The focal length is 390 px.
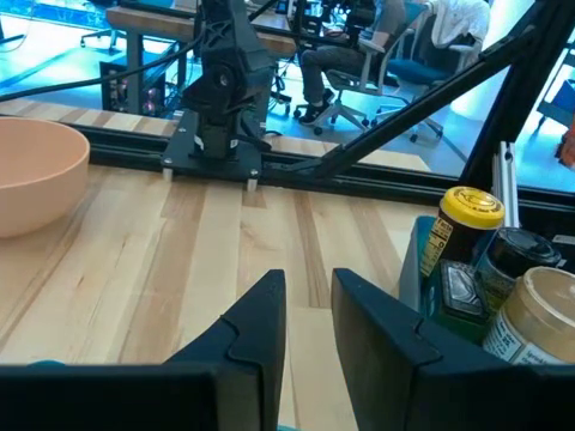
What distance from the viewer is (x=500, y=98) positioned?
0.484 m

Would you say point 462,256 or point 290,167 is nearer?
point 462,256

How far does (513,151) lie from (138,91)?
5.637 ft

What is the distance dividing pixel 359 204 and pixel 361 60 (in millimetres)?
2350

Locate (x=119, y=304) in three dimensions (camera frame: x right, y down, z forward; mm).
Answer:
(-136, 72, 307)

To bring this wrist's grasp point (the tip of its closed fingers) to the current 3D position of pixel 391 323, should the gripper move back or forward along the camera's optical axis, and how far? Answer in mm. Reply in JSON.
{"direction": "back", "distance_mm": 38}

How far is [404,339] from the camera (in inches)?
2.61

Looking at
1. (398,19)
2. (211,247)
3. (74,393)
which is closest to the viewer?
(74,393)

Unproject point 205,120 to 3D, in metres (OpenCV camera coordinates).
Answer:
(-0.100, -0.115, 0.468)

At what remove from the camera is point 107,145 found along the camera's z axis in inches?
19.89

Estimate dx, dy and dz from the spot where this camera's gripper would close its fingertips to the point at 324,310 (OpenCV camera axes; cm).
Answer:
(2.5, 6.4, 23.4)

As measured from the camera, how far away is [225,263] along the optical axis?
0.373 m

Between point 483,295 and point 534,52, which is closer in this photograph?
point 483,295

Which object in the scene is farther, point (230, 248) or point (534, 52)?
point (534, 52)

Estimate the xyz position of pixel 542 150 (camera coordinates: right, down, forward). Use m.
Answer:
(2.178, -0.558, 3.353)

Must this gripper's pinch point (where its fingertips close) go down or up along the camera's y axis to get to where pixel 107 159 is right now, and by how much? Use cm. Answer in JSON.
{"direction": "up", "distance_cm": 9.1}

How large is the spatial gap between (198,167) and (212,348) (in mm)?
436

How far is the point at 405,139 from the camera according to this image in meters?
3.237

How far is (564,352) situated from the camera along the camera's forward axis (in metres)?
0.217

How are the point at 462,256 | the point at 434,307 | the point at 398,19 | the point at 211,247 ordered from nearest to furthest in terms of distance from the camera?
the point at 434,307 < the point at 462,256 < the point at 211,247 < the point at 398,19

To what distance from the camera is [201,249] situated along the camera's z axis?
384 millimetres

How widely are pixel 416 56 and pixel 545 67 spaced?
312.4 cm

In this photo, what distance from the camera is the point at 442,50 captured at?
3103 millimetres

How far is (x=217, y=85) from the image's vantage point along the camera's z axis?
17.17 inches

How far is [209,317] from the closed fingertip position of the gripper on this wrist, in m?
0.225

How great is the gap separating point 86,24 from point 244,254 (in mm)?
4917

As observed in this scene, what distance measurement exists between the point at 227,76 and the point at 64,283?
0.875ft
